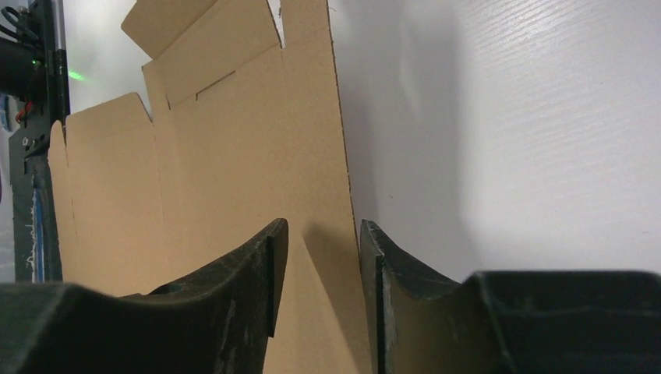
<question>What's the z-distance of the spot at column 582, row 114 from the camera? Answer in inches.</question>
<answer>6.2 inches</answer>
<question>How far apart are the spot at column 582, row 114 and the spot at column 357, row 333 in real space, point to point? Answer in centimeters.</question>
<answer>14.7 centimeters</answer>
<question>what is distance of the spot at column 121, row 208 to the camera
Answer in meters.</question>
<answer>0.270 meters</answer>
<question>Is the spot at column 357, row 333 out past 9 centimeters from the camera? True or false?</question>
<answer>True</answer>
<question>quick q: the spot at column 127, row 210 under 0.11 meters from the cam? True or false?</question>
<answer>False</answer>
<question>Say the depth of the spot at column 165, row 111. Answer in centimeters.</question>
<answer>22.3 centimeters</answer>
